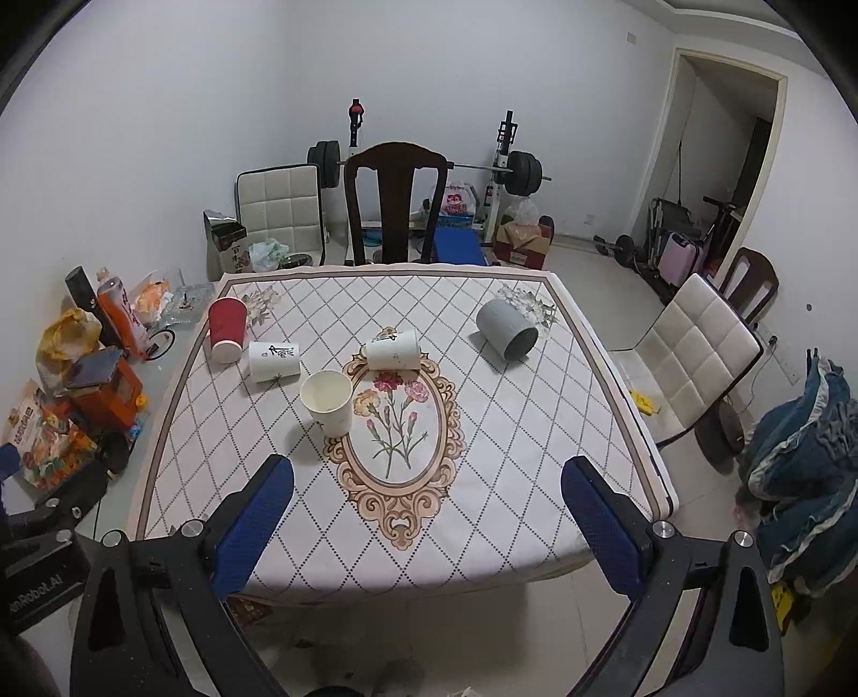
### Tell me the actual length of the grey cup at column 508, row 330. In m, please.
0.124 m

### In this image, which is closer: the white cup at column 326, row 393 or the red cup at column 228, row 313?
the white cup

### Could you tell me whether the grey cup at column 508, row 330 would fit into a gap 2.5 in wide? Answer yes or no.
no

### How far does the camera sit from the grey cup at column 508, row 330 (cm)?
57.7 cm

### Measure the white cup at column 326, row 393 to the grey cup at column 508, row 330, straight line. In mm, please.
329 mm

